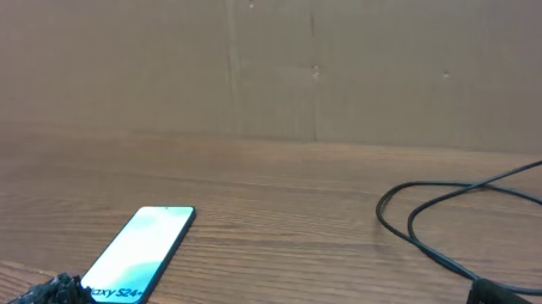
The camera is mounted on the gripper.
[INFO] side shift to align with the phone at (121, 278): Left 6 in
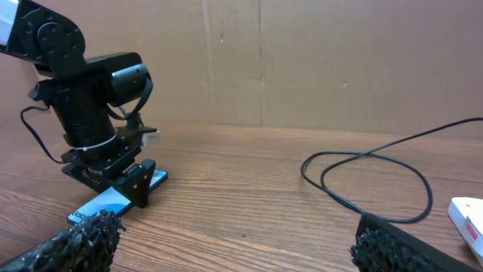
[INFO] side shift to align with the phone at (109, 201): Left 8 in
